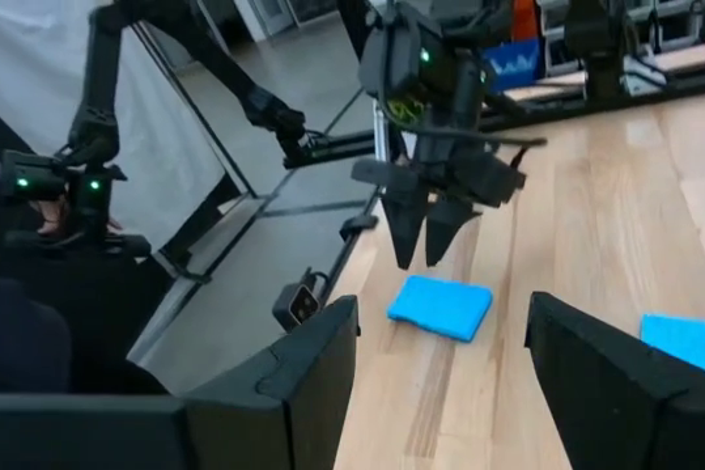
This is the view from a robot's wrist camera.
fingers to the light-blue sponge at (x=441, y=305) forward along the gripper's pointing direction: 30.2 cm
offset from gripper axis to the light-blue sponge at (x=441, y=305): Right by 3.5 cm, down by 17.2 cm
